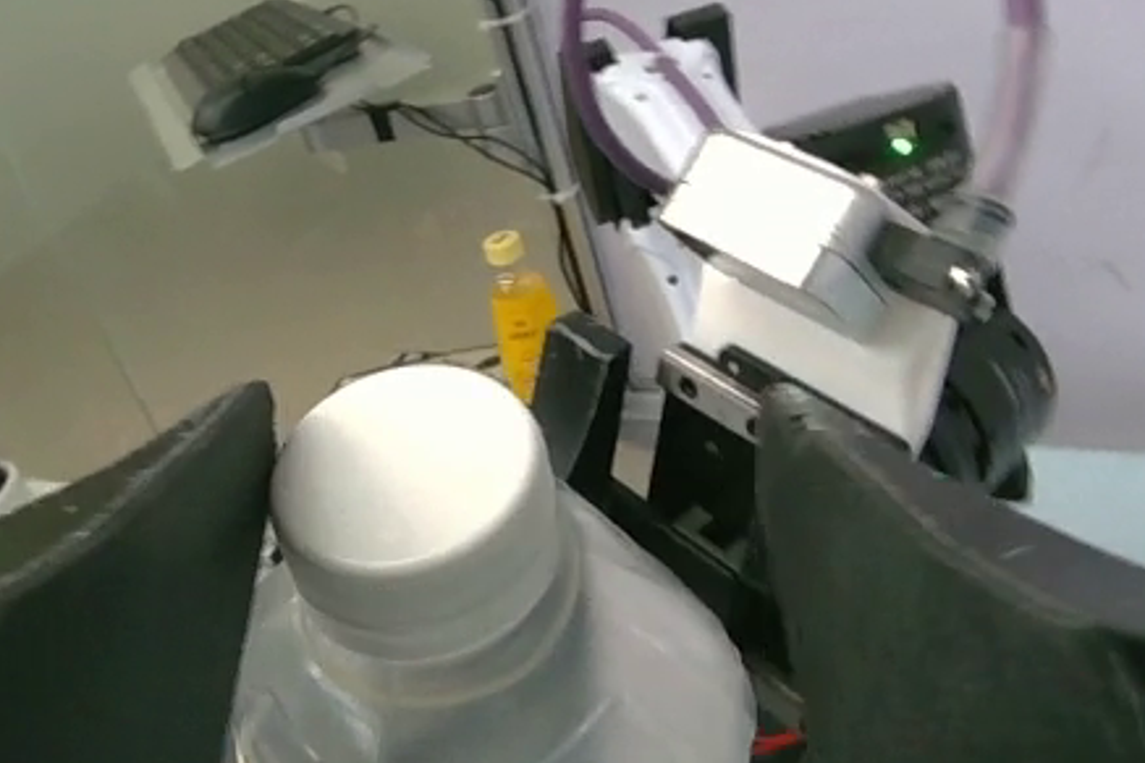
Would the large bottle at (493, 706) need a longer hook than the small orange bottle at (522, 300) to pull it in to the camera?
no
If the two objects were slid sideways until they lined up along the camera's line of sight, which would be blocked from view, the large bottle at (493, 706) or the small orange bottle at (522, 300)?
the small orange bottle
